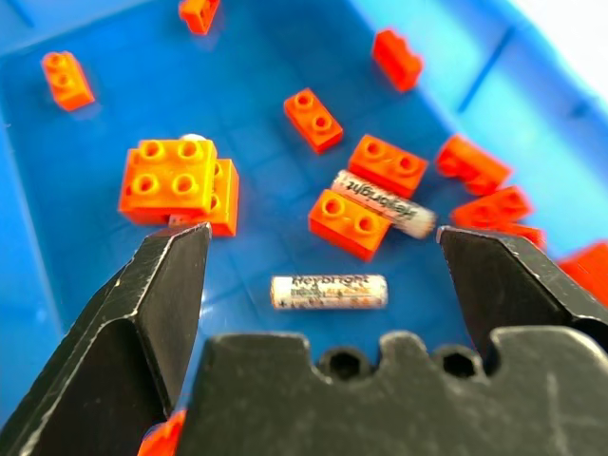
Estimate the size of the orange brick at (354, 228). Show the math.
True size ≈ 3.2 cm
Edge pixels: (314, 207), (380, 242)
Apparent size = sqrt((380 - 314)^2 + (242 - 207)^2) = 75 px
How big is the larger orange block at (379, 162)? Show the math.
True size ≈ 3.2 cm
Edge pixels: (354, 151), (419, 181)
Apparent size = sqrt((419 - 354)^2 + (181 - 151)^2) = 72 px
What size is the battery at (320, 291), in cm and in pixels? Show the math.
True size ≈ 4.9 cm
Edge pixels: (271, 292), (387, 291)
Apparent size = sqrt((387 - 271)^2 + (292 - 291)^2) = 116 px
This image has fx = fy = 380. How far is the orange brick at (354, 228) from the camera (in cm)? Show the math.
Depth = focal length * true size / apparent size = 380 * 3.2 / 75 = 16.2 cm
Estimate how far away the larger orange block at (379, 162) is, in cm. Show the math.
Depth = focal length * true size / apparent size = 380 * 3.2 / 72 = 16.9 cm
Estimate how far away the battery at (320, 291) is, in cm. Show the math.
Depth = focal length * true size / apparent size = 380 * 4.9 / 116 = 16.1 cm
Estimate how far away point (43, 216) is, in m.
0.183
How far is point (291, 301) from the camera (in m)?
0.158
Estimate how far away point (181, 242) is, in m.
0.081
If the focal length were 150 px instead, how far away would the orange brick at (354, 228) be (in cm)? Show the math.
Depth = focal length * true size / apparent size = 150 * 3.2 / 75 = 6.4 cm
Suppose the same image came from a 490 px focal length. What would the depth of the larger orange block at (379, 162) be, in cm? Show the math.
Depth = focal length * true size / apparent size = 490 * 3.2 / 72 = 21.8 cm
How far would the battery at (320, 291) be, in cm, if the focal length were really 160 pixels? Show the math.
Depth = focal length * true size / apparent size = 160 * 4.9 / 116 = 6.8 cm
